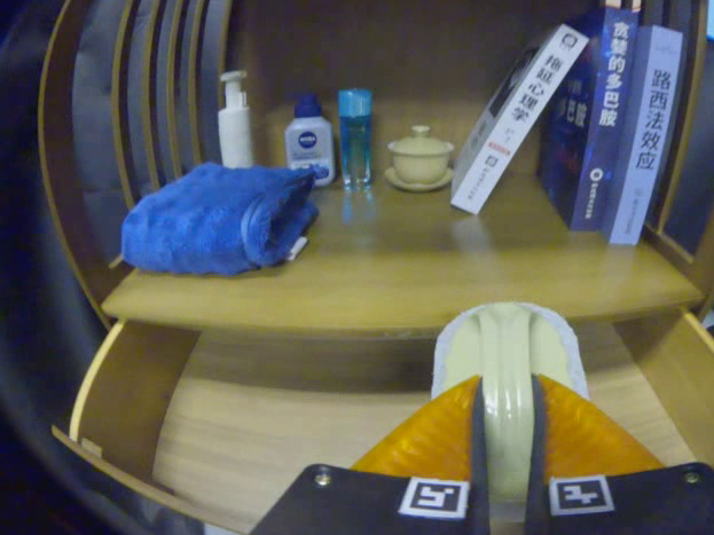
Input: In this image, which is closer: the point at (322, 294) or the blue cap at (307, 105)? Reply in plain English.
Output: Comparing how far the point at (322, 294) and the blue cap at (307, 105) are from the camera, the nearer is the point at (322, 294).
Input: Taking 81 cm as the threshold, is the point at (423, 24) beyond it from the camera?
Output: no
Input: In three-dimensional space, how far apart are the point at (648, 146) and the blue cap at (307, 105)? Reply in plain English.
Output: The vector from the point at (648, 146) to the blue cap at (307, 105) has a length of 39.7 cm.
